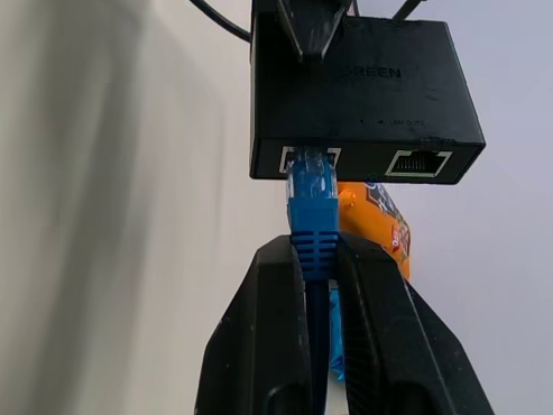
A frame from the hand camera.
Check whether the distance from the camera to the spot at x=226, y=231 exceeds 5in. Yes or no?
yes
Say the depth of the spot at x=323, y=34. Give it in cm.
around 11.2cm
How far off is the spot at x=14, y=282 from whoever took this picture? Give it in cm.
around 14.6cm
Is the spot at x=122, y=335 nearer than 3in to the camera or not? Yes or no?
no
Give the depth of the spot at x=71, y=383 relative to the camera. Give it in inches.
around 6.2in
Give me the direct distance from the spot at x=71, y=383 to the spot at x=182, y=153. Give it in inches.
around 6.0in
